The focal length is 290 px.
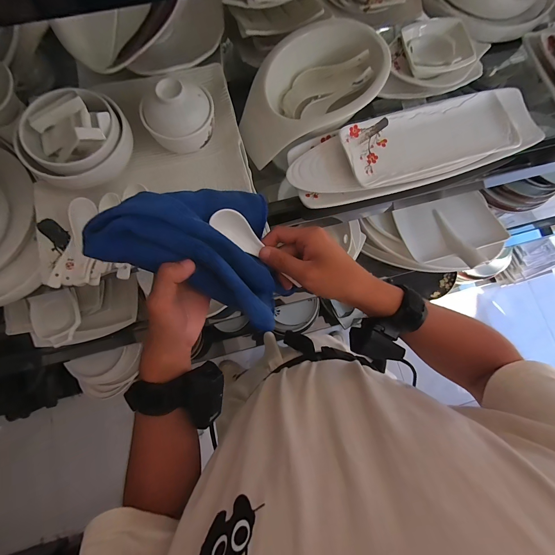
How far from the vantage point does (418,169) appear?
18.94 inches

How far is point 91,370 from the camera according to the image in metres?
1.17

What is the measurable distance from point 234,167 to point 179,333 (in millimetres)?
299

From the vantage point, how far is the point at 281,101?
1.712ft

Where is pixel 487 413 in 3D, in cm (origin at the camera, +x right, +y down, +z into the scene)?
(20.5, 13.3, 28.0)

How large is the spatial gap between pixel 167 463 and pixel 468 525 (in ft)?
0.91

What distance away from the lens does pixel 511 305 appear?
4.781 ft

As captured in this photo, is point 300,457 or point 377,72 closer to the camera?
point 300,457

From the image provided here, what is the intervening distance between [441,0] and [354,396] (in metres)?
0.79

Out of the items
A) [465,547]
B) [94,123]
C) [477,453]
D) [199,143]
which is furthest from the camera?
[199,143]

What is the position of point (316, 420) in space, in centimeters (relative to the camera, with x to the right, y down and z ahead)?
(3.8, 13.9, 27.9)

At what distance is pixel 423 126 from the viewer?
1.643ft

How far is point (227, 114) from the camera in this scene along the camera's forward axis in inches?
19.26

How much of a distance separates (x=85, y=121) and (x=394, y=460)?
50.7cm

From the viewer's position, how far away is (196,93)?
1.366ft

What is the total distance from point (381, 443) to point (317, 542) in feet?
0.28

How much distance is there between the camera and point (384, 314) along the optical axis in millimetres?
317

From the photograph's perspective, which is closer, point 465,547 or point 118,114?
point 465,547

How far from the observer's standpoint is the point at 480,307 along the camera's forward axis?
4.866 feet

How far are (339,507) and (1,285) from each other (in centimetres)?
55.4

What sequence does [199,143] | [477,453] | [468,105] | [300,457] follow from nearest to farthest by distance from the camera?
1. [477,453]
2. [300,457]
3. [199,143]
4. [468,105]

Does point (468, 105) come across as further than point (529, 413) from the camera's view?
Yes

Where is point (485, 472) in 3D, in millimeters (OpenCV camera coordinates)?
(135, 126, 186)
